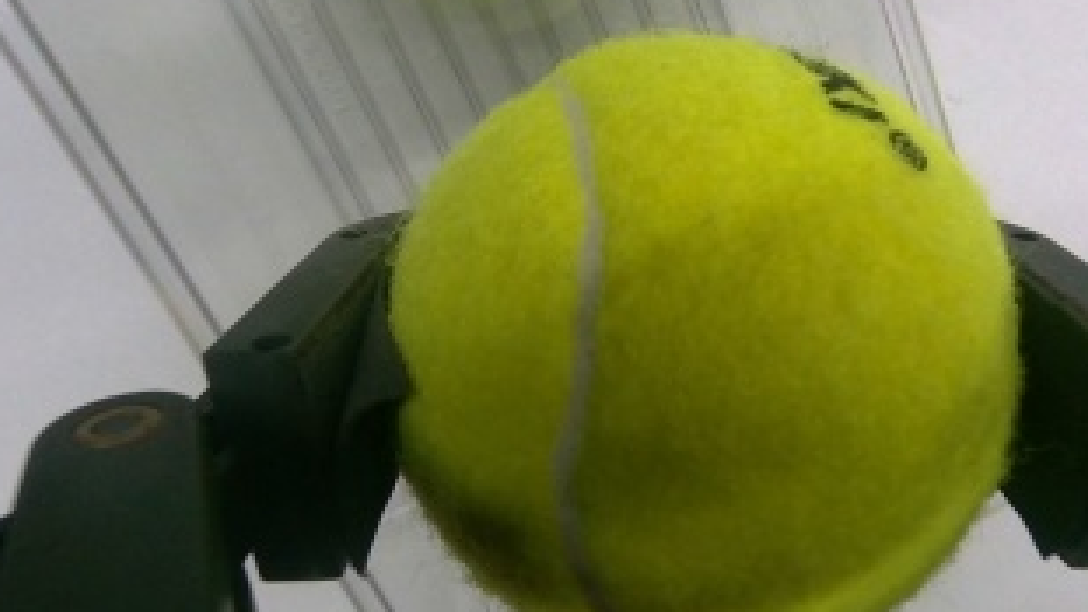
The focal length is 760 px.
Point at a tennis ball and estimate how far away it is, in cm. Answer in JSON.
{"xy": [704, 312], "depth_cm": 6.6}
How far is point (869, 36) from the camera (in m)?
0.168
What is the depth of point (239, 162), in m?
0.155
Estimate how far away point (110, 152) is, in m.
0.151
